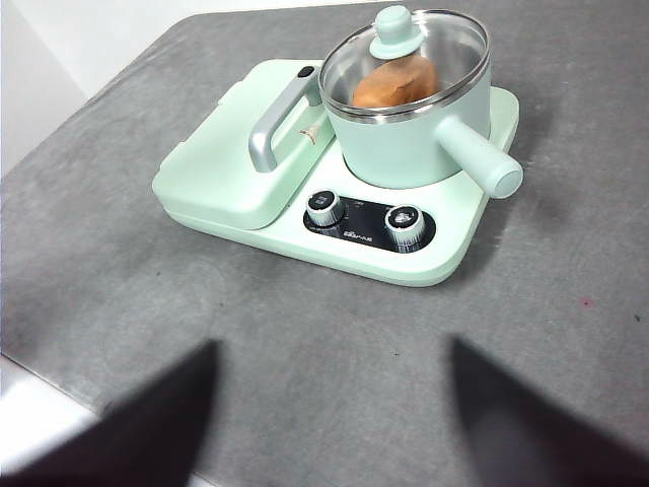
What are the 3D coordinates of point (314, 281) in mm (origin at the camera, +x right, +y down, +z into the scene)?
(-18, 41, 475)

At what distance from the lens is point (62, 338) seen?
1.733 ft

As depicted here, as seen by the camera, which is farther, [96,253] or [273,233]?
[96,253]

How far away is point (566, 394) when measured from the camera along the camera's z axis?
341mm

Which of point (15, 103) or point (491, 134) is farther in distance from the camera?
point (15, 103)

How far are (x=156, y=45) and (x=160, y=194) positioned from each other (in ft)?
2.153

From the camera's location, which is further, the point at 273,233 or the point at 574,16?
the point at 574,16

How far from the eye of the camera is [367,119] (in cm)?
38.9

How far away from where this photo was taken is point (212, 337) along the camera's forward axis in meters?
0.469

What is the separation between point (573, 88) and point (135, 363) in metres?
0.580

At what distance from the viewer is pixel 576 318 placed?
0.374 m

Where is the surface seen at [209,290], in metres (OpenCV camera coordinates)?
(-0.137, 0.054, 0.510)

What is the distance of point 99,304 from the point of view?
0.546m

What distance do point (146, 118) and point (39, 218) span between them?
24.3 cm

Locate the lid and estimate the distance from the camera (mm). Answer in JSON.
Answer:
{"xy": [406, 63], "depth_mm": 420}

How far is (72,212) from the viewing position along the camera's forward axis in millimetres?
686

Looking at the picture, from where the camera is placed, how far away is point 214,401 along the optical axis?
106 millimetres

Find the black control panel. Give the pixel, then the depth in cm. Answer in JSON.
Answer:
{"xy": [370, 226], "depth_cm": 42.4}

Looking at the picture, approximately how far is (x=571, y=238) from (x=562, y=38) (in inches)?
13.29
